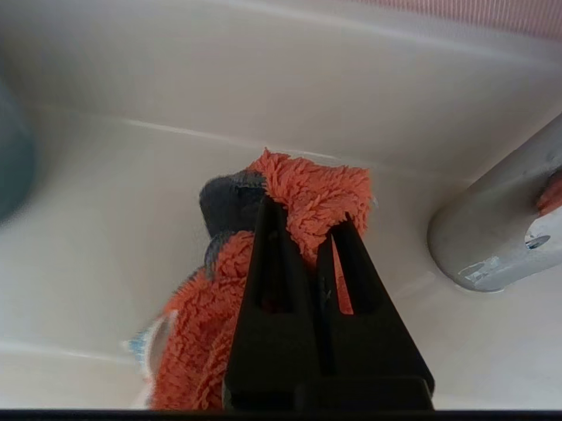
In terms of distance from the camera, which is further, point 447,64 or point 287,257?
point 447,64

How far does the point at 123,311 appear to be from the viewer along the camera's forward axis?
172 millimetres

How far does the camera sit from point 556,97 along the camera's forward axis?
19.9cm

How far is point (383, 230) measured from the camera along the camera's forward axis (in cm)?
21.6

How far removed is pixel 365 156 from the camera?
0.744 feet

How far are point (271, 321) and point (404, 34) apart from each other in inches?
5.79

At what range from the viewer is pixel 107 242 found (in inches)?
7.35

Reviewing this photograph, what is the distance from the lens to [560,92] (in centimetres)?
19.6

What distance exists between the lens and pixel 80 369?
0.160 meters

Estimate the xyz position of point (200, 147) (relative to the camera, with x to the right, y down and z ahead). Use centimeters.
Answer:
(-4.7, -3.7, 21.8)

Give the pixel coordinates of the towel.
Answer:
(314,187)

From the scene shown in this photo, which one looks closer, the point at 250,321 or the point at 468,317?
the point at 250,321

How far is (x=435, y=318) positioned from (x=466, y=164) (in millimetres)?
94

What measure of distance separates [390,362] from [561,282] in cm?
20.5

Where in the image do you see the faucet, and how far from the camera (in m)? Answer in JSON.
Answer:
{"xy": [524, 216], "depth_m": 0.154}

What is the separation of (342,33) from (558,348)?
195 mm

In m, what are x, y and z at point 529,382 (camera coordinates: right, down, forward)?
(0.124, 0.086, 0.191)

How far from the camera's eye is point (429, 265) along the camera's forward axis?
0.212 meters
